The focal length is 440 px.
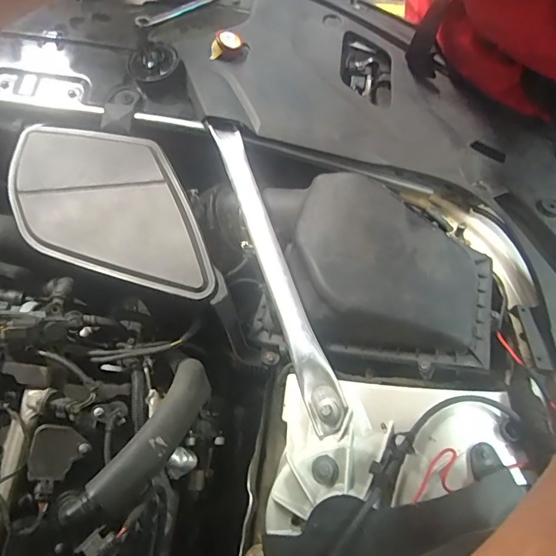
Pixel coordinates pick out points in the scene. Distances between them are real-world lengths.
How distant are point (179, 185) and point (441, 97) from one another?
403 millimetres

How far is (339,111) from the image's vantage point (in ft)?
2.017

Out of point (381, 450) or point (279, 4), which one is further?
point (279, 4)

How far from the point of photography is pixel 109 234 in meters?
0.531

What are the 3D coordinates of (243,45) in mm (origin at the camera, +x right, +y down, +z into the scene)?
(-50, -336, 639)

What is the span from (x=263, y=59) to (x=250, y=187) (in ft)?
0.736

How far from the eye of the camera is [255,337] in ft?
1.875

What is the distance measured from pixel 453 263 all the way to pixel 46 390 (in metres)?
0.466

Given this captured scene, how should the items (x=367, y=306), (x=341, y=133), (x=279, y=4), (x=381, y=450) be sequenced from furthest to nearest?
(x=279, y=4), (x=341, y=133), (x=367, y=306), (x=381, y=450)

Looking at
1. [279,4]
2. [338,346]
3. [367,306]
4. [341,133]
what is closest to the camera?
[367,306]

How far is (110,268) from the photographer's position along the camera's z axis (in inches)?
20.31

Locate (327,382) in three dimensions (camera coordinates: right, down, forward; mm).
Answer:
(51, 107, 453)

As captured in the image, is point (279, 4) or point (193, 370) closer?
point (193, 370)

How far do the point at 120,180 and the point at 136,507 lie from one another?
1.220 feet

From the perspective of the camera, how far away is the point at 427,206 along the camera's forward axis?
61.1 centimetres

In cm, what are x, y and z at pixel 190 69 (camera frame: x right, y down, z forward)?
(-12.3, -29.3, 62.0)

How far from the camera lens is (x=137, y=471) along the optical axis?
430mm

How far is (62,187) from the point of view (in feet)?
1.806

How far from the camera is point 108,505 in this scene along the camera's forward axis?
41.3 cm

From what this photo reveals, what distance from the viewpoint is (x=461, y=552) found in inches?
13.76

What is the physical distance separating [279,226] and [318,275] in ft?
0.355

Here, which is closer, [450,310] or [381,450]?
[381,450]

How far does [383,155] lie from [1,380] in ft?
1.703
